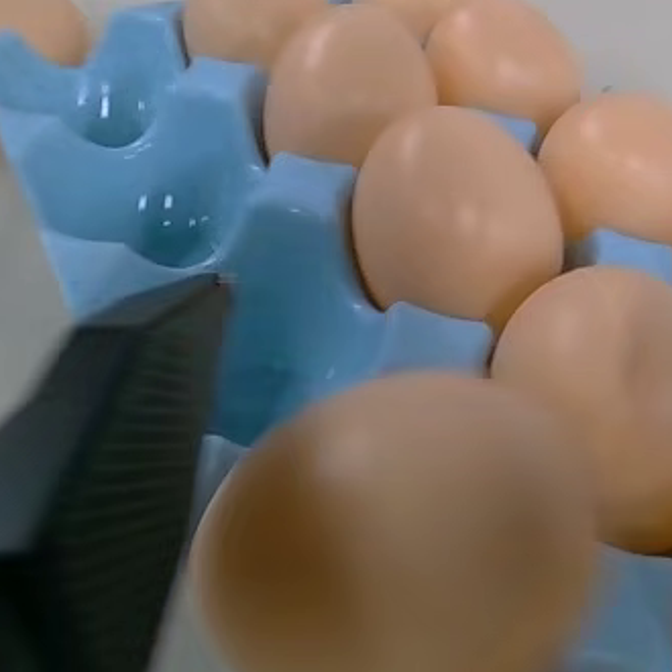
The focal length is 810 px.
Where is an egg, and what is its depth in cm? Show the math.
Pixel: (457, 233)
Edges: (355, 194), (561, 235)
Size in pixels = sqrt((561 - 355)^2 + (235 - 194)^2) = 210 px
Physical size: about 4.0 cm
Distance from the camera = focal length * physical size / size in pixels = 810 * 4.0 / 210 = 15.4 cm
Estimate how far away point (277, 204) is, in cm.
15.5
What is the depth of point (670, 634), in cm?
10.4
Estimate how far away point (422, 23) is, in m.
0.21
